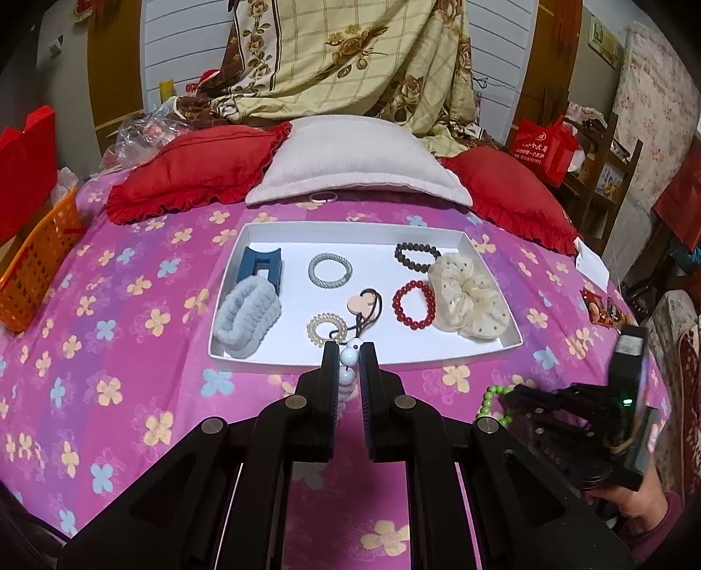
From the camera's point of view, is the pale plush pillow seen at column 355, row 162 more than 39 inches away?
no
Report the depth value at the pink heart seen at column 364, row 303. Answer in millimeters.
310 millimeters
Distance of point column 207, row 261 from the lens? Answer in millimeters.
344 millimeters
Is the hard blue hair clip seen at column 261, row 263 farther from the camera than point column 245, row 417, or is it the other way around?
the hard blue hair clip seen at column 261, row 263
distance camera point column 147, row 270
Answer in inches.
12.6 inches
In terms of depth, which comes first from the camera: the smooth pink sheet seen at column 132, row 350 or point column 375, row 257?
the smooth pink sheet seen at column 132, row 350
